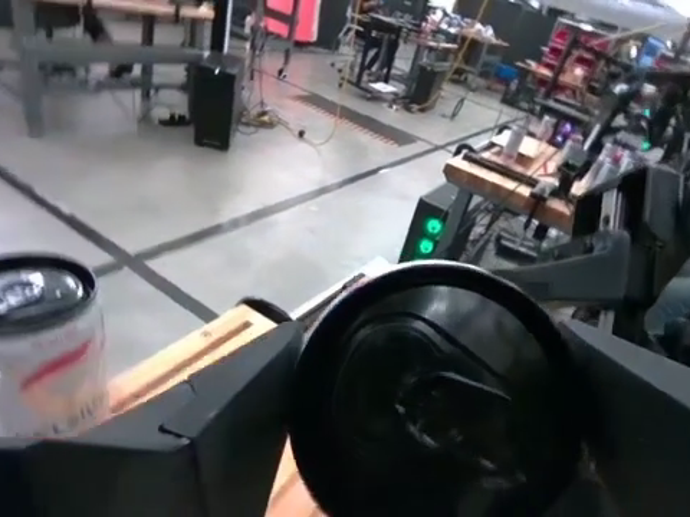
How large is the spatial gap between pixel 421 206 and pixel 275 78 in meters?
3.640

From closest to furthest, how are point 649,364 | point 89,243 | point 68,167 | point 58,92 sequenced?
1. point 649,364
2. point 89,243
3. point 68,167
4. point 58,92

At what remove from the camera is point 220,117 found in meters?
3.530

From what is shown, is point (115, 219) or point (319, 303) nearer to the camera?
point (319, 303)

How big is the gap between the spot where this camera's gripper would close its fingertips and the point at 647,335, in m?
0.112

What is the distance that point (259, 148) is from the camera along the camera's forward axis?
3795mm

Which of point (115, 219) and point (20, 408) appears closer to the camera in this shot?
point (20, 408)

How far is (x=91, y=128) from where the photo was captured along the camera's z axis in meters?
3.360

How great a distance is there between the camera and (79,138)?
317.4 cm

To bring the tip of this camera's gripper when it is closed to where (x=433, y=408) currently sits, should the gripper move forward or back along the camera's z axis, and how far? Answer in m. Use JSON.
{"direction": "back", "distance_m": 0.028}

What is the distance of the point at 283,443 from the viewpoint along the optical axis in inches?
3.70

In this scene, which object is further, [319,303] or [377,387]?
[319,303]

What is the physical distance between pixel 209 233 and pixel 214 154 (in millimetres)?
1165

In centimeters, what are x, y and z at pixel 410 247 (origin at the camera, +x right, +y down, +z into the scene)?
(33.8, -5.5, 236.5)

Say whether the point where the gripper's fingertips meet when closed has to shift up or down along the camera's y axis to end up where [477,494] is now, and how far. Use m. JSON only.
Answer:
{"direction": "down", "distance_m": 0.022}

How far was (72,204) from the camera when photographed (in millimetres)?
2489

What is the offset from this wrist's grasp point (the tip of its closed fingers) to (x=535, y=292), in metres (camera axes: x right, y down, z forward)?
(0.055, -0.007, 0.071)

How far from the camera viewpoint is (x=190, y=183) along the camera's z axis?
9.805 feet

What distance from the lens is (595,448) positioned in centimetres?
8.5

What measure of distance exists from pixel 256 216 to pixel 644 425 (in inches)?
110.32

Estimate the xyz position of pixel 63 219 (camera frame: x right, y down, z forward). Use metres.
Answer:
(-1.342, -0.189, 2.366)

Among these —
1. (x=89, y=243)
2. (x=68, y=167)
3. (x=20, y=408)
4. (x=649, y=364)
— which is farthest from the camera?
(x=68, y=167)

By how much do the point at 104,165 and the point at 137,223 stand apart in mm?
708

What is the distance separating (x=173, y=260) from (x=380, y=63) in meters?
4.112

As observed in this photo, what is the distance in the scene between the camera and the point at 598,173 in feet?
5.655

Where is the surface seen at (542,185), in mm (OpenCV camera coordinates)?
(754, -277, 1710)

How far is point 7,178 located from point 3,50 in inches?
56.71
